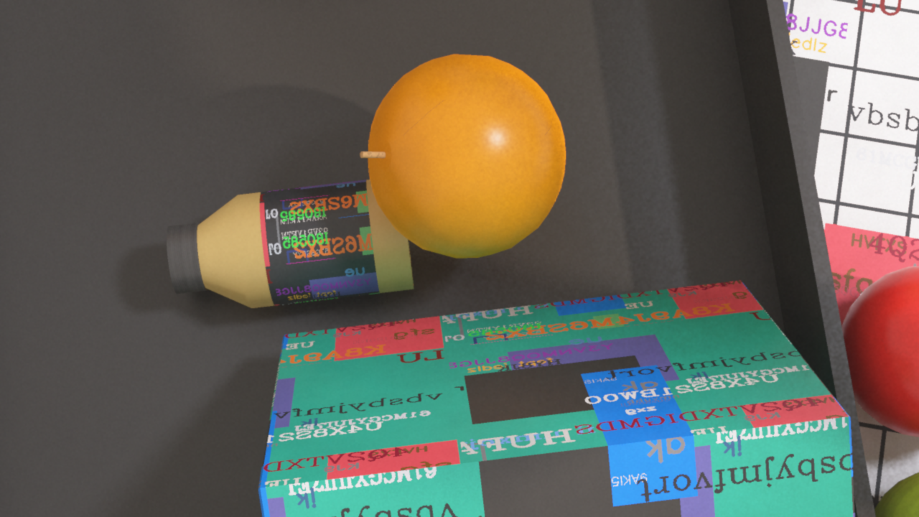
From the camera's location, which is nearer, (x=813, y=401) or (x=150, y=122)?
(x=813, y=401)

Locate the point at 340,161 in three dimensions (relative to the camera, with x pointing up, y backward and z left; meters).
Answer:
(0.045, -0.737, 0.055)

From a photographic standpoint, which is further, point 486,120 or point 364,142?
point 364,142

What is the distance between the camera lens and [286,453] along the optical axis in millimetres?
557

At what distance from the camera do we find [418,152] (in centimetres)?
62.0

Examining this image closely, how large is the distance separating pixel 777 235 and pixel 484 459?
0.234 meters

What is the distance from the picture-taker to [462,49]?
0.750 m

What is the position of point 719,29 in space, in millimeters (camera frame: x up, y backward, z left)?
(108, -752, -122)

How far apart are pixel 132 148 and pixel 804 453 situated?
35.4 centimetres

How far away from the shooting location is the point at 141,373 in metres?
0.715

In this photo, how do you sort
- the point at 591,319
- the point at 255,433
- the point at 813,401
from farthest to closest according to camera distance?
the point at 255,433 > the point at 591,319 > the point at 813,401

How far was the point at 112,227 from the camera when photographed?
730 millimetres

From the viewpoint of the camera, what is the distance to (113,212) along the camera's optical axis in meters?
0.732

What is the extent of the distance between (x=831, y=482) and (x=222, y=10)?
37.3 cm

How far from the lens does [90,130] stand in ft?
2.433

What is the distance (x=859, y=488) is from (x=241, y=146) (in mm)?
315

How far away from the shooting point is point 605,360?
61.2 centimetres
